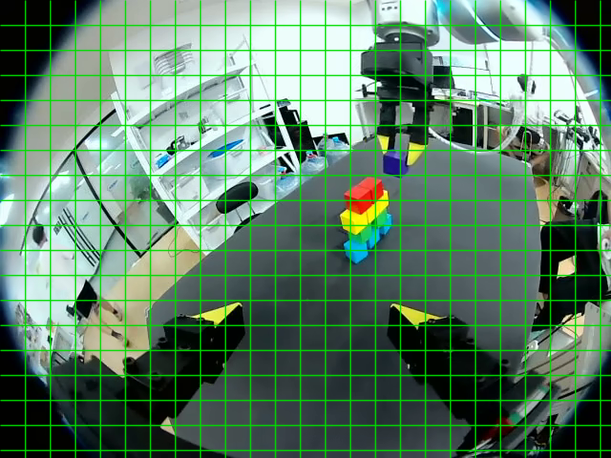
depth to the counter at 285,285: 35.9 cm
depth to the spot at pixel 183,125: 131.4 cm
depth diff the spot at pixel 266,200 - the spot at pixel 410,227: 138.1 cm
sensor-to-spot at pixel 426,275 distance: 28.8 cm
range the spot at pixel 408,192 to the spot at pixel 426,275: 24.6 cm
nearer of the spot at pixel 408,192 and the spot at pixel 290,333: the spot at pixel 290,333
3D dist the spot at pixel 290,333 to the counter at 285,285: 9.6 cm
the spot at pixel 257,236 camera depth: 50.0 cm
